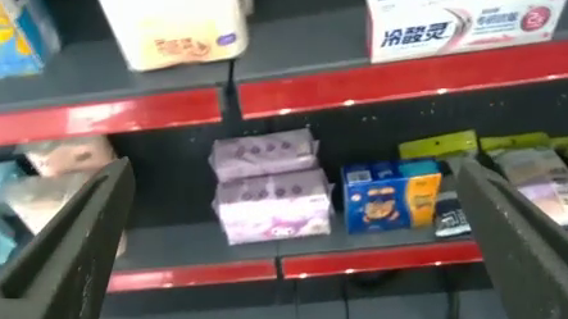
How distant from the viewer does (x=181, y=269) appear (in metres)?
0.819

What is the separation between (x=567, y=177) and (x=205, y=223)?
0.723m

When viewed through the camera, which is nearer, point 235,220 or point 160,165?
point 235,220

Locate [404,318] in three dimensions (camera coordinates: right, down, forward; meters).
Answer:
(0.317, 0.420, 1.074)

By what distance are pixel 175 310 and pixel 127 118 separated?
83.0 centimetres

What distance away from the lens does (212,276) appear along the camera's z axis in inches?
32.40

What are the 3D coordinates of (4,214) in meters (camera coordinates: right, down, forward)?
(-0.664, 0.130, 0.943)

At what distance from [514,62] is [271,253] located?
52.3cm

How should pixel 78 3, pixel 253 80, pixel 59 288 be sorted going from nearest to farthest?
pixel 59 288 < pixel 253 80 < pixel 78 3

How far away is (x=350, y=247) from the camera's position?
79.1cm

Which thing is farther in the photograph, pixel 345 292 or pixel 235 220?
pixel 345 292

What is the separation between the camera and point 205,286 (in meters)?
1.205

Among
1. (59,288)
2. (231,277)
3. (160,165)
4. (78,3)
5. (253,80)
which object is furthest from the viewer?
(160,165)

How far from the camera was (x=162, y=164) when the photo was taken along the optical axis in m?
0.996

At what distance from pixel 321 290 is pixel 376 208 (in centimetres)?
48.0

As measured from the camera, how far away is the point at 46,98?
519 mm

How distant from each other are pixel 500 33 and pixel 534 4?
0.038m

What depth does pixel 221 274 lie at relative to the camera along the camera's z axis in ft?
2.698

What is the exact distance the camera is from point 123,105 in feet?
1.675

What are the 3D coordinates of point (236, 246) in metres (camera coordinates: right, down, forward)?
(-0.097, 0.179, 0.833)

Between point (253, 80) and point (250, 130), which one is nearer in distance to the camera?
point (253, 80)

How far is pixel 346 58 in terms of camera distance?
48.7cm

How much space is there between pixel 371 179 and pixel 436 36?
0.307m
